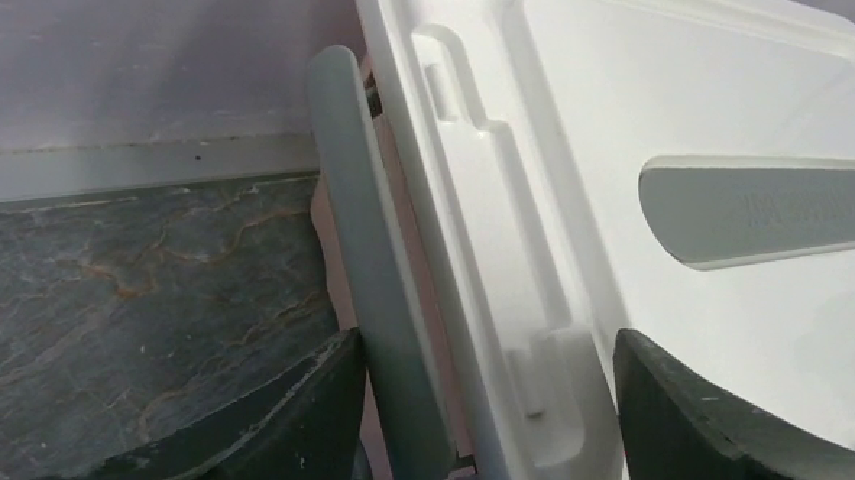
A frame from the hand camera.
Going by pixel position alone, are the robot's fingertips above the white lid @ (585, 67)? no
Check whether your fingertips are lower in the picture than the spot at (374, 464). no
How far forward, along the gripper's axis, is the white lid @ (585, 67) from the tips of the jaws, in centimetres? 7.9 centimetres
